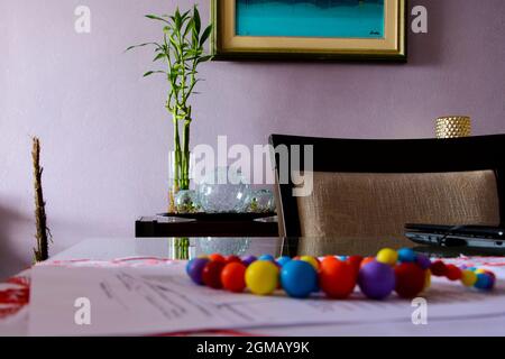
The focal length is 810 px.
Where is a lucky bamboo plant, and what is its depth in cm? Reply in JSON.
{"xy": [181, 77], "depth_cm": 198.8}
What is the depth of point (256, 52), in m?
2.014
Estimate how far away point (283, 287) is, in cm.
48.1
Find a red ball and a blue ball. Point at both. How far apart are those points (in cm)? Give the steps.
Red ball: at (337, 278), depth ≈ 47.3 cm
Blue ball: at (299, 278), depth ≈ 47.3 cm
Gap in the image plane ≈ 2.2 cm
Depth gap = 47.3 - 47.3 = 0.0 cm
Straight-line distance = √(gap in the image plane² + depth gap²) = √(2.2² + 0.0²) = 2.2 cm
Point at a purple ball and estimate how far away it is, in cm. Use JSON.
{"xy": [376, 279], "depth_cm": 47.0}
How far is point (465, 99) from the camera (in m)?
2.118
